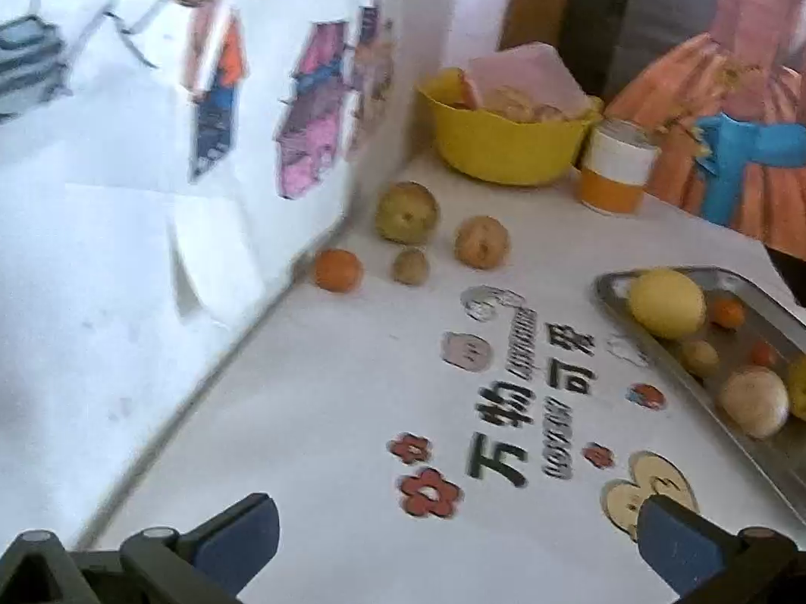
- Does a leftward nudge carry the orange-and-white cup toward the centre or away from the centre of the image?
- Toward the centre
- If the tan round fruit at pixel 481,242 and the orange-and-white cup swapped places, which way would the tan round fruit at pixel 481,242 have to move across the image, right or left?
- Right
